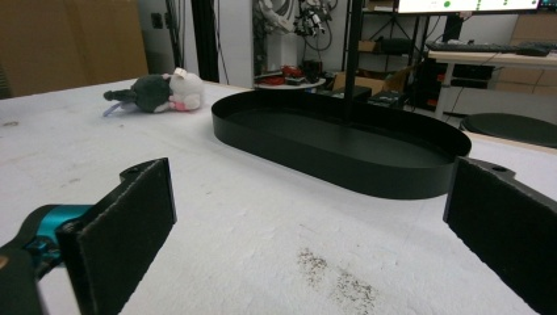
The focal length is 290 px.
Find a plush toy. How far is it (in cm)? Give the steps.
Position in the image: (156, 93)
Edges: (104, 94), (201, 88)
Span in the image = sqrt((201 - 104)**2 + (94 - 88)**2) = 97 px
Real span ~ 13.6 cm
Distance = focal length * real span / span in the image = 290 * 13.6 / 97 = 40.7 cm
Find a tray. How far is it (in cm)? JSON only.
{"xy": [384, 152], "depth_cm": 30.7}
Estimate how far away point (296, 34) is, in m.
3.103
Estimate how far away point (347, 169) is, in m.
0.235
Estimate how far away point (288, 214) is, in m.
0.212
